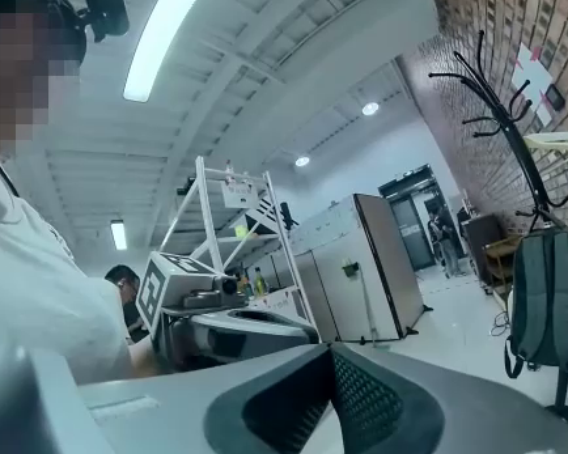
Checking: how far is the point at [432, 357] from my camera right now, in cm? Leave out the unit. 120
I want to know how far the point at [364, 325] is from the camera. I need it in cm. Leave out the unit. 206
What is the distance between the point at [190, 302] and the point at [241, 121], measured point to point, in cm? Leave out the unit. 224
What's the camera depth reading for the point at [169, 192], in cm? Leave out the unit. 291
